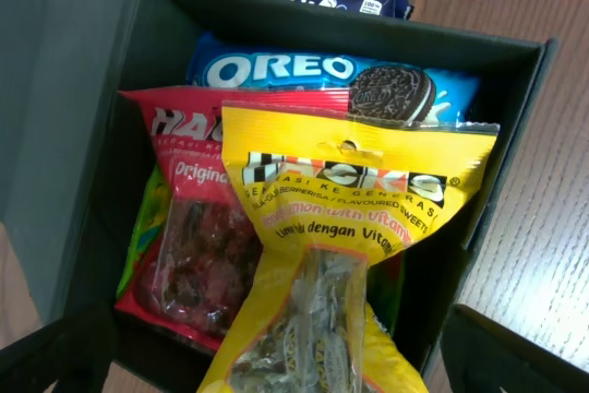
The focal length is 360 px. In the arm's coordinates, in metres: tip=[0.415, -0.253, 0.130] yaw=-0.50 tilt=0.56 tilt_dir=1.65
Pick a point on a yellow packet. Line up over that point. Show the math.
Yellow packet: at (351, 187)
Going straight down, the gripper lands at: (310, 284)
Error right in the picture ≈ 0.015 m
Error up in the picture ≈ 0.038 m
Picture right, in the arm's axes = (cos(yaw), sin(yaw)) = (cos(-0.50), sin(-0.50)) = (0.878, -0.479)
Picture up, in the arm's axes = (-sin(yaw), cos(yaw)) = (0.479, 0.878)
Move = error right × picture right + error up × picture up = 0.015 × (0.878, -0.479) + 0.038 × (0.479, 0.878) = (0.031, 0.026) m
Target = tip + move = (0.415, -0.253) + (0.031, 0.026) = (0.446, -0.227) m
Distance to move = √(0.031² + 0.026²) = 0.040 m
Lined up before moving (within 0.02 m)? 0.040 ≥ 0.02, so no
